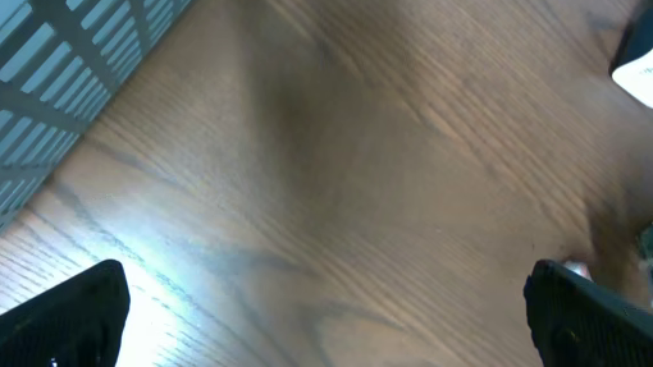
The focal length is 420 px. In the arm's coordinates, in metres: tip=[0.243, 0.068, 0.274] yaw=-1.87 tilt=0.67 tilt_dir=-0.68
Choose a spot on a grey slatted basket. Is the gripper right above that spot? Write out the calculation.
Grey slatted basket: pixel (0, 124)
Where the gripper would land: (227, 222)
Offset right in the image ≈ -0.115 m
Offset up in the image ≈ 0.050 m
Image right, in the arm's axes = (cos(yaw), sin(yaw)) = (cos(-1.87), sin(-1.87)) = (-0.295, -0.956)
Image up, in the arm's axes = (-sin(yaw), cos(yaw)) = (0.956, -0.295)
Move = offset right × image right + offset up × image up = -0.115 × (-0.295, -0.956) + 0.050 × (0.956, -0.295) = (0.082, 0.095) m
New position = tip + move = (0.243, 0.068) + (0.082, 0.095) = (0.325, 0.163) m
Distance to move = √(0.082² + 0.095²) = 0.125 m
Lined up (within 0.02 m)? 0.125 ≥ 0.02, so no
